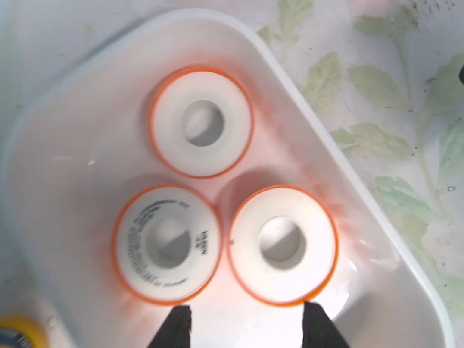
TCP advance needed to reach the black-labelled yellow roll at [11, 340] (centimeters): 4.9
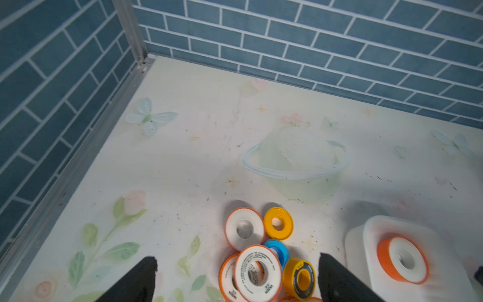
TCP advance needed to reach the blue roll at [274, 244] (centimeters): 14.3
